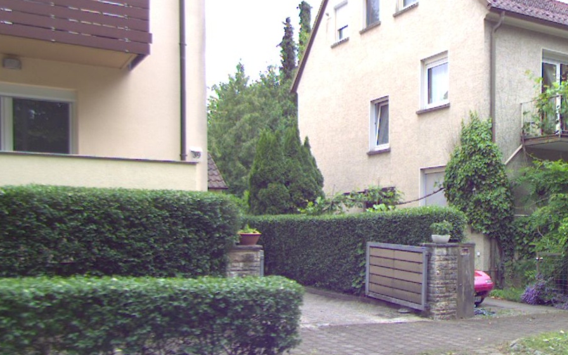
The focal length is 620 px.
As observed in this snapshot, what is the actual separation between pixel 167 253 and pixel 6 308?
397 centimetres

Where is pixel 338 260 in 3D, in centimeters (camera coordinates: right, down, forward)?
(121, 176, 1353)

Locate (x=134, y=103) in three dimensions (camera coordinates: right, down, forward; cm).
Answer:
(-251, -121, 1121)

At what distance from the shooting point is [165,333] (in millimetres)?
4727

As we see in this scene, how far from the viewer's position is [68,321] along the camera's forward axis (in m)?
4.43

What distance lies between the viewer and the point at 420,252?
10.3 m

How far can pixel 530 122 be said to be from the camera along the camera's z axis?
1536 centimetres

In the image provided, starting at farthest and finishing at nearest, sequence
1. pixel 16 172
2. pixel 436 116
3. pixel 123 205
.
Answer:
pixel 436 116 → pixel 16 172 → pixel 123 205

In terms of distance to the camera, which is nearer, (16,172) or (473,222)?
(16,172)

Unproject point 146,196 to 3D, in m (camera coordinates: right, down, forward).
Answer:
(-1.72, 0.24, 8.17)

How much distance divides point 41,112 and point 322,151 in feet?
33.1

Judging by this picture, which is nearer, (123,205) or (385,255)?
(123,205)

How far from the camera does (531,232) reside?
14167 mm

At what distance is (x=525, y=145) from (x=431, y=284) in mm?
6978

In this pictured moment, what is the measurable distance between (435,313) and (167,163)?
4.92m

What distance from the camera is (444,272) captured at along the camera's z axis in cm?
1037

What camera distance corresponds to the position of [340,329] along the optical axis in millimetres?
8650

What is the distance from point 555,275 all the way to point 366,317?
5.77 m

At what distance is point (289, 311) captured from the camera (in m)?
5.17

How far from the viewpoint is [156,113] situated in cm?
1137

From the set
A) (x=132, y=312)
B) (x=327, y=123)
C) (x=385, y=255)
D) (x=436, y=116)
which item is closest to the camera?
(x=132, y=312)

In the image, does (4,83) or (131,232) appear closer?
(131,232)

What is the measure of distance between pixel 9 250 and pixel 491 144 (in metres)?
11.0
